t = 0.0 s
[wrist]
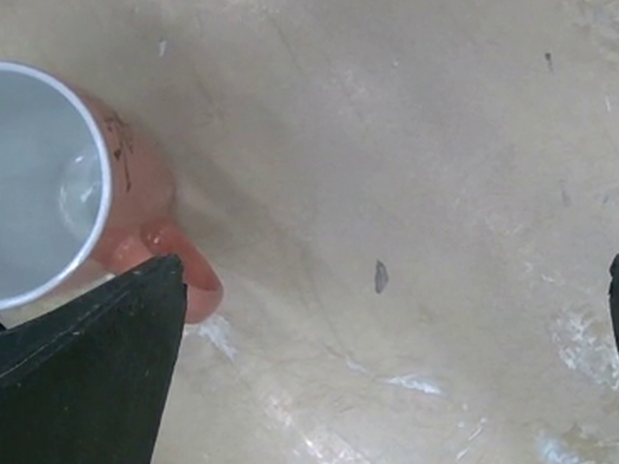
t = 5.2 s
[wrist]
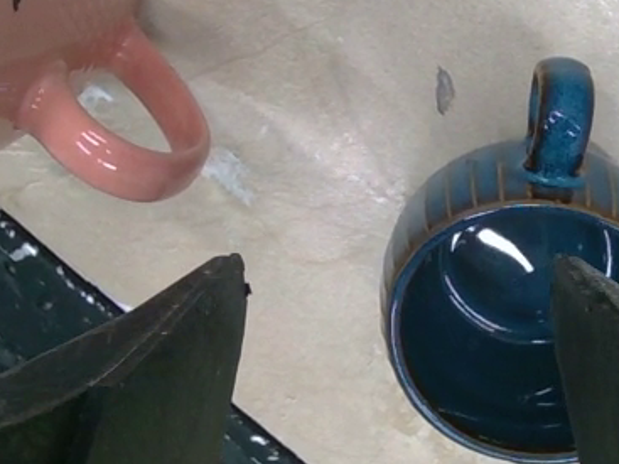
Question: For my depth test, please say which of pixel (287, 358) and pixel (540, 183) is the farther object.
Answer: pixel (287, 358)

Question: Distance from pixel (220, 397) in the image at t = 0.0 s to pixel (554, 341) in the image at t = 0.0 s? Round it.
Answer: ~15 cm

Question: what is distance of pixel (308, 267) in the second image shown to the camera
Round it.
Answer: ~26 cm

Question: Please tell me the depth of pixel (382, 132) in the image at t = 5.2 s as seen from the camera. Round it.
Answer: ~24 cm

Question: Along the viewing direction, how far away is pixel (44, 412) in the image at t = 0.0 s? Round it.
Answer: ~10 cm

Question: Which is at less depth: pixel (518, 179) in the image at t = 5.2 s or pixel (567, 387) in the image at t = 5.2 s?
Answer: pixel (567, 387) in the image at t = 5.2 s

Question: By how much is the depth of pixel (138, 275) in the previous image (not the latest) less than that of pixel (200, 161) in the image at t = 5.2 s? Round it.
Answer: 6 cm

